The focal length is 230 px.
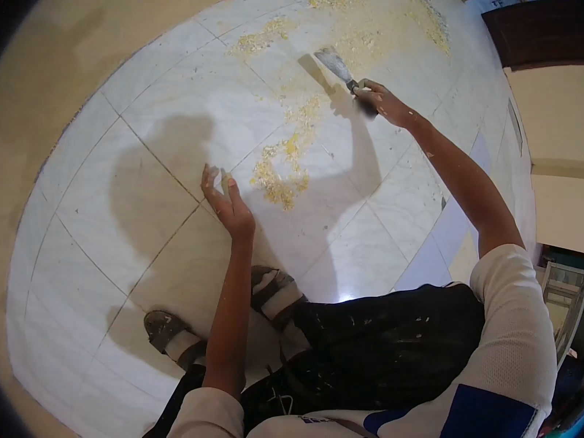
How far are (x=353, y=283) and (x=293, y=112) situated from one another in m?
0.484

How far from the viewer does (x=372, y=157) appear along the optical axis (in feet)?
1.915

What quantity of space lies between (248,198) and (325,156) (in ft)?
0.707

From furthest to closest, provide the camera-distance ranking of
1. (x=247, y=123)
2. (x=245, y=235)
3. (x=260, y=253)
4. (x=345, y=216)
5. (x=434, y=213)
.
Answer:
(x=434, y=213), (x=345, y=216), (x=260, y=253), (x=247, y=123), (x=245, y=235)

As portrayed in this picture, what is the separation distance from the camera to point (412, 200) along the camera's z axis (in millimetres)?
654

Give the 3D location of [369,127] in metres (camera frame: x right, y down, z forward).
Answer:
(0.218, -0.259, 0.572)

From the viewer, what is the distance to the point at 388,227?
0.632 m

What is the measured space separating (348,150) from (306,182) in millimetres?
151

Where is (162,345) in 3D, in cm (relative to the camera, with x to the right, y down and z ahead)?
(-32.0, 30.4, 41.8)

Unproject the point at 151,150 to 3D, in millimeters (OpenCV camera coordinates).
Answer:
(-304, -146, 399)

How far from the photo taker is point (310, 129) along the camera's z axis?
51.6cm

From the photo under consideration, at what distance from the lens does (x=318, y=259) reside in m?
0.561

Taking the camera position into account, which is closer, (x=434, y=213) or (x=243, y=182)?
(x=243, y=182)

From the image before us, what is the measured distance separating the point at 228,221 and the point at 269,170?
0.523 ft

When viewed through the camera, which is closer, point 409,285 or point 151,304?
point 151,304

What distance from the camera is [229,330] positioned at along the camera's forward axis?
0.355 meters

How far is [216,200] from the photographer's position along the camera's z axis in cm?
39.7

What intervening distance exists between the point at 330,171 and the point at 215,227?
0.305m

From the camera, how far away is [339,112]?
21.11 inches

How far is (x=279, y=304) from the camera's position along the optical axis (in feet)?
1.603

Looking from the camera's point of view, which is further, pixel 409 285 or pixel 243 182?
pixel 409 285

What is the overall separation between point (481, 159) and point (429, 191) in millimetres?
536

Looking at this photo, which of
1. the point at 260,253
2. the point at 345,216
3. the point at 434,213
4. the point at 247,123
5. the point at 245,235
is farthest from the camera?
the point at 434,213
